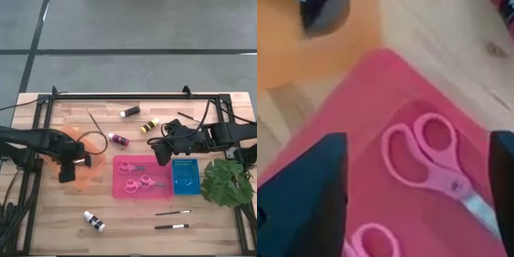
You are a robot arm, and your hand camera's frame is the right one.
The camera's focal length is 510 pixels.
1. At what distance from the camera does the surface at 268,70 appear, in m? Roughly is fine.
The depth is 0.45 m.
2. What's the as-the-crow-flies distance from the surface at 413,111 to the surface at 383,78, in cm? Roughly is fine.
About 4 cm.
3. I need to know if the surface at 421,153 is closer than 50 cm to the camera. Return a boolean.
True
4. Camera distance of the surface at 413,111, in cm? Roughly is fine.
I'd say 39 cm.
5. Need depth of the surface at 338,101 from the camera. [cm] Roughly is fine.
It's about 35 cm away.
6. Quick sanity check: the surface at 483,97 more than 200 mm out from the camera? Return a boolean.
True
